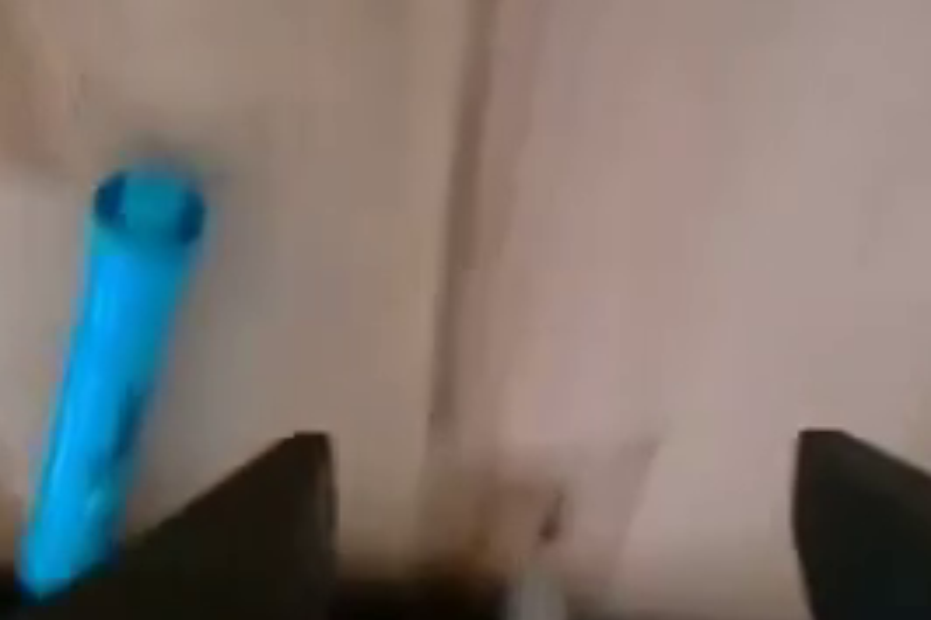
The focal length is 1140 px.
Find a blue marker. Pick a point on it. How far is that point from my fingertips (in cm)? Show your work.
Where the fingertips would meet: pixel (576, 493), depth ≈ 11.0 cm
Blue marker: pixel (148, 211), depth ≈ 18.8 cm
Forward = object depth − fingertip depth = 18.8 − 11.0 = 7.8 cm
Right of the fingertips ≈ -6.3 cm
Down from the fingertips ≈ -3.3 cm
Total distance = √(forward² + right² + down²) = √(7.8² + (-6.3)² + (-3.3)²) = 10.6 cm
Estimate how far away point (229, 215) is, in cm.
19.7
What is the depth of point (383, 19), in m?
0.167
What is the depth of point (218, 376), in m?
0.230
